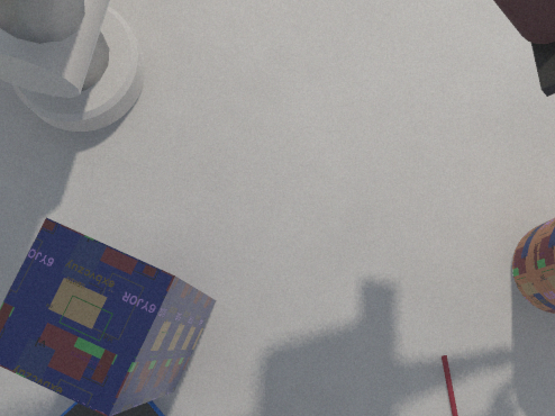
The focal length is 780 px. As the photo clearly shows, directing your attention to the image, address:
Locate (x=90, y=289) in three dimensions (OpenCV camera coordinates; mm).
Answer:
(-87, 38, 363)

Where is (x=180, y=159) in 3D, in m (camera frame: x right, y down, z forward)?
(-0.072, -0.036, 0.579)

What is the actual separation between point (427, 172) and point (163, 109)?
20.3cm

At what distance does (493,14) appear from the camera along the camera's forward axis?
0.595 meters

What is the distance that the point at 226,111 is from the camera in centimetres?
58.5

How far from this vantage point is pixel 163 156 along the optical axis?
1.902 feet

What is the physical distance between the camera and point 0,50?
0.453 meters

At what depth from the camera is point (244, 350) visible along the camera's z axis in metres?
0.554

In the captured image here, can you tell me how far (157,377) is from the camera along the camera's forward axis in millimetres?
446

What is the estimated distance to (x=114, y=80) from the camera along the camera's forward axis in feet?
1.818

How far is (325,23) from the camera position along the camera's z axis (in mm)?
596

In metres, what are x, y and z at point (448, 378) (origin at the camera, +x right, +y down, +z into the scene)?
(0.120, 0.119, 0.543)

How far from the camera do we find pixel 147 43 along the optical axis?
59.5 cm
